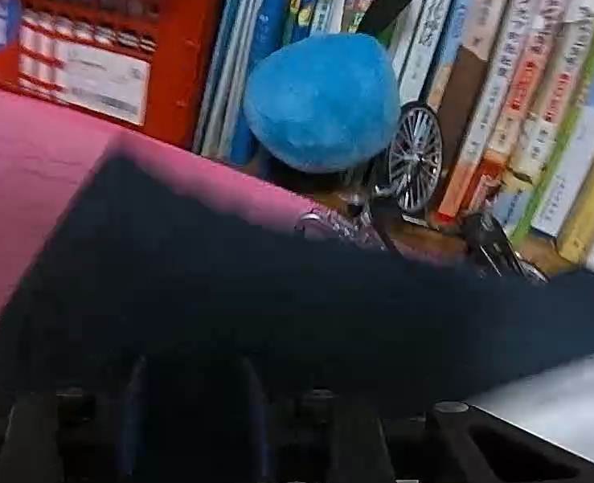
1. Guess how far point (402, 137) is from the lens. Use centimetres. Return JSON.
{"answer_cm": 34.8}
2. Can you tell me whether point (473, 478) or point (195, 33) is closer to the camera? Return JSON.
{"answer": "point (473, 478)"}
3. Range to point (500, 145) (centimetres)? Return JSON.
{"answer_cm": 35.0}
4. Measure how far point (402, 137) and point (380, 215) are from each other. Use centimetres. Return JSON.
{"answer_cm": 4.9}
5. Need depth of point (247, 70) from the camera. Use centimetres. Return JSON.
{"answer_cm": 32.5}
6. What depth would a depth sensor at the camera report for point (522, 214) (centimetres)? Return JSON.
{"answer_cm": 37.4}
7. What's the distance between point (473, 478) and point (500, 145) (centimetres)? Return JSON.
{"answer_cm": 30.8}
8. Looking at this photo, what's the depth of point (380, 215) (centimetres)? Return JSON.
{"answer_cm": 33.8}
